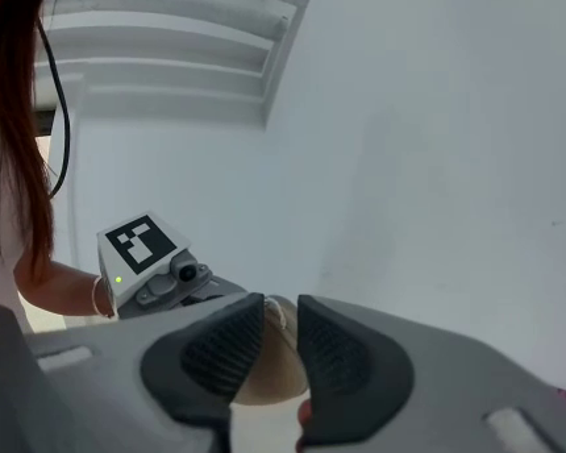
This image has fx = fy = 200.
Operator: Of point x=257, y=25 and point x=346, y=74, which sits deeper in the scene? Answer in a sentence.
Robot: Of point x=257, y=25 and point x=346, y=74, the one farther from the camera is point x=257, y=25.
Operator: How far from the camera would you say point x=238, y=352 is? Answer in a sentence.
Robot: The camera is separated from point x=238, y=352 by 9.6 centimeters.
Operator: how far is it point x=136, y=148 to point x=278, y=20
Answer in a sentence.
Robot: Point x=136, y=148 and point x=278, y=20 are 92.7 centimeters apart.
Operator: What's the camera's distance to point x=182, y=75? Answer in a sentence.
Robot: In camera coordinates, point x=182, y=75 has a depth of 79.5 centimeters.
Operator: Please estimate how far point x=182, y=75 lies from point x=346, y=74. Answer in a sentence.
Robot: The Euclidean distance from point x=182, y=75 to point x=346, y=74 measures 85.9 centimeters.
Operator: how far apart point x=257, y=25 and point x=356, y=236
Answer in a sentence.
Robot: The segment joining point x=257, y=25 and point x=356, y=236 has a length of 102.7 centimeters.
Operator: Tell me the distance from the viewpoint to point x=356, y=236. Answer in a sentence.
Robot: Point x=356, y=236 lies at roughly 56.9 centimeters from the camera.
